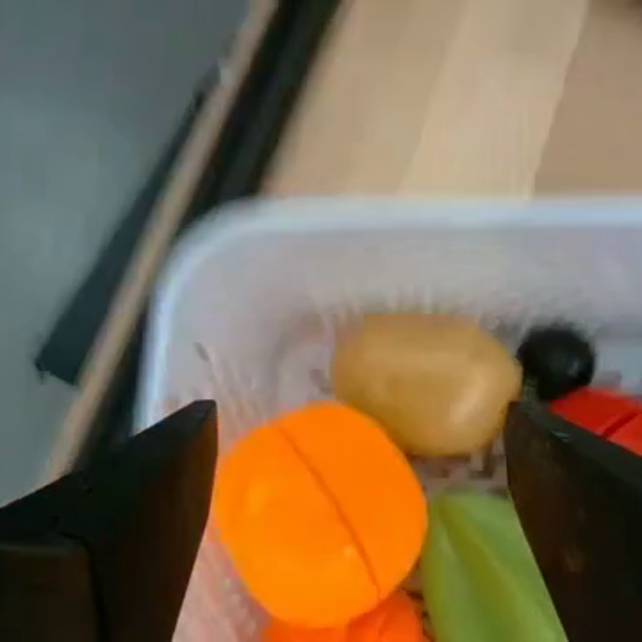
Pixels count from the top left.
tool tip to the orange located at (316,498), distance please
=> ~20mm
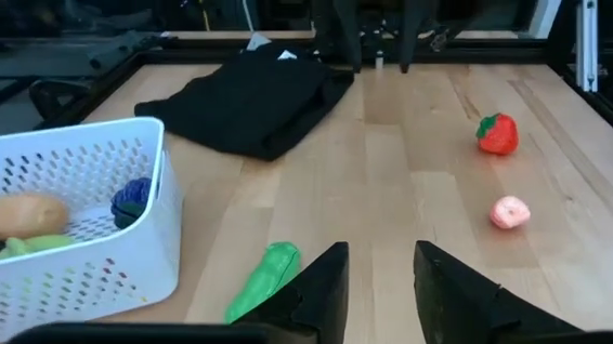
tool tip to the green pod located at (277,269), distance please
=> ~164mm
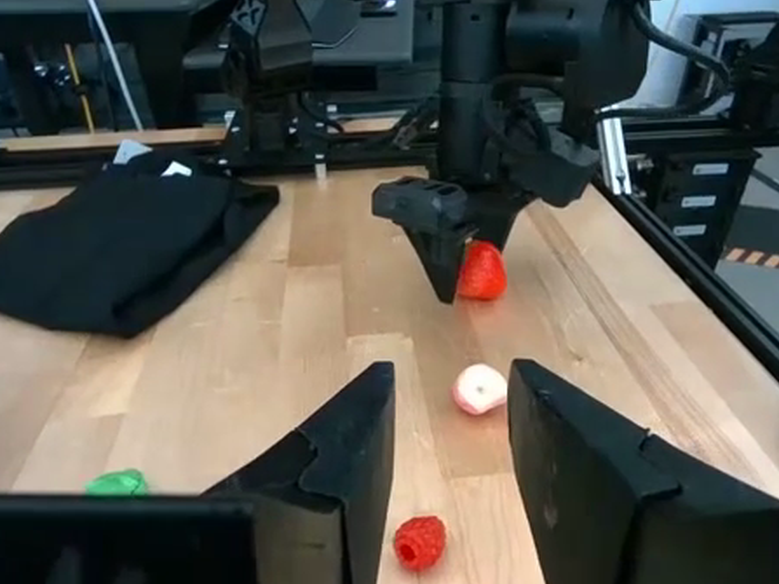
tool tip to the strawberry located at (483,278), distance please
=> ~325mm
